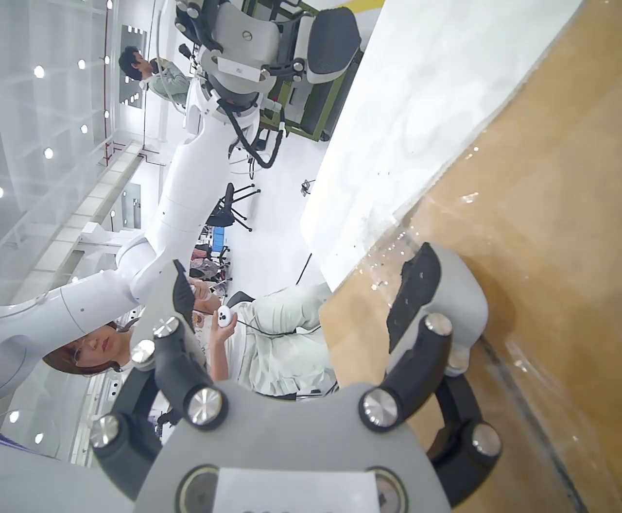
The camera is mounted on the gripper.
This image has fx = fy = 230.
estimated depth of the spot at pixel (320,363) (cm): 78.0
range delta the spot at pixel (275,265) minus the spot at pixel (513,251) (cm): 229.3
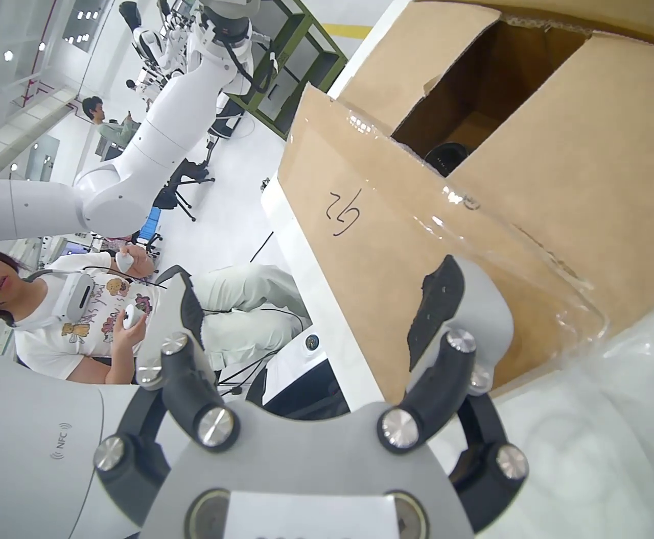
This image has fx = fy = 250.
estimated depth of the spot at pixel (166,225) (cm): 392.6
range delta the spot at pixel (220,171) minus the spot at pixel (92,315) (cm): 211.6
